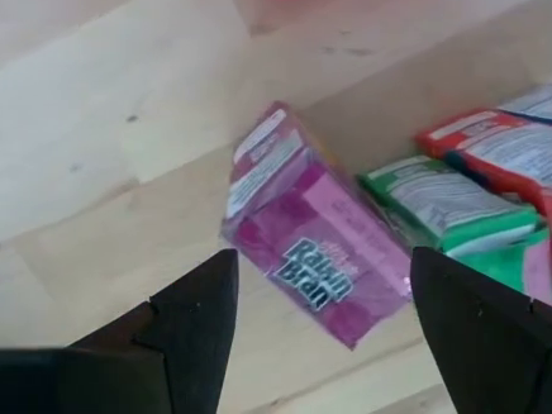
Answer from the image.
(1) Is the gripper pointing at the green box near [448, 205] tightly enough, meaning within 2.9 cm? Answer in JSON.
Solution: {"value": false}
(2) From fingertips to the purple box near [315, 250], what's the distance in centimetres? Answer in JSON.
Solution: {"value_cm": 2.9}
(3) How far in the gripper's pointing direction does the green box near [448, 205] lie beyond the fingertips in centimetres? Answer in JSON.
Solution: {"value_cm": 6.0}
